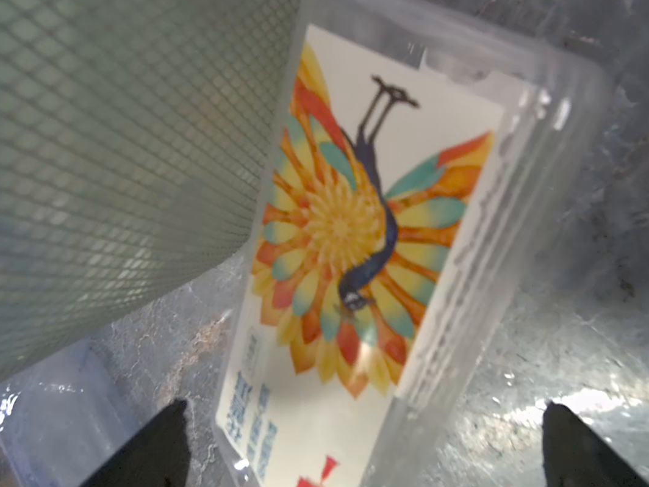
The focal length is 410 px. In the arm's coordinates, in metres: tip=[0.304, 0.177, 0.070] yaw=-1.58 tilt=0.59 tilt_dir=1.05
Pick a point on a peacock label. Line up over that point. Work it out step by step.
Peacock label: at (374, 232)
Spot straight below the gripper: (360, 427)
Offset right in the picture ~ 0.010 m
Offset up in the picture ~ 0.047 m
Picture right, in the arm's axes = (cos(yaw), sin(yaw)) = (cos(-1.58), sin(-1.58)) = (-0.009, -1.000)
Picture up, in the arm's axes = (-sin(yaw), cos(yaw)) = (1.000, -0.009)
Move = offset right * picture right + offset up * picture up = 0.010 * (-0.009, -1.000) + 0.047 * (1.000, -0.009) = (0.047, -0.010) m
Goal = tip + move = (0.304, 0.177) + (0.047, -0.010) = (0.351, 0.167) m
Distance to move = sqrt(0.047**2 + (-0.010)**2) = 0.048 m
Lined up before moving (within 0.02 m)? 0.048 >= 0.02, so no
